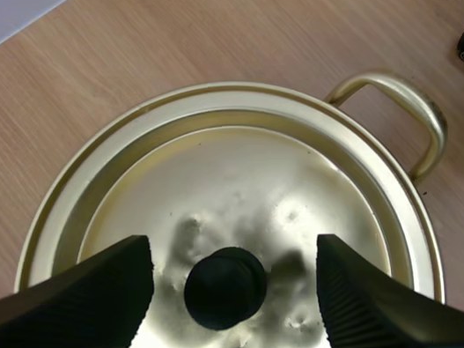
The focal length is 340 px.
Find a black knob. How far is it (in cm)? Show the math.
Pixel: (224, 286)
Endpoints: (208, 256), (242, 321)
Size in pixels = sqrt((242 - 208)^2 + (321 - 256)^2) = 73 px
Physical size: about 2.5 cm
Depth = focal length * physical size / size in pixels = 340 * 2.5 / 73 = 11.6 cm
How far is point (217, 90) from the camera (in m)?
0.157
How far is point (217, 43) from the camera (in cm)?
24.4
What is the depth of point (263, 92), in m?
0.158
